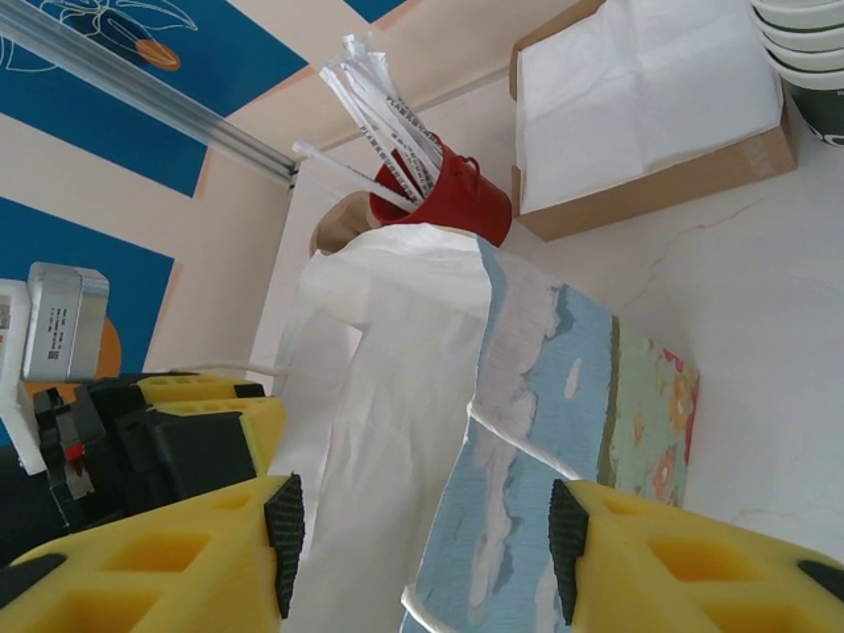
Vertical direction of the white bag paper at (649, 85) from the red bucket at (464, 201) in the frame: up
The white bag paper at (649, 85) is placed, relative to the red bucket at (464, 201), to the right in this shot.
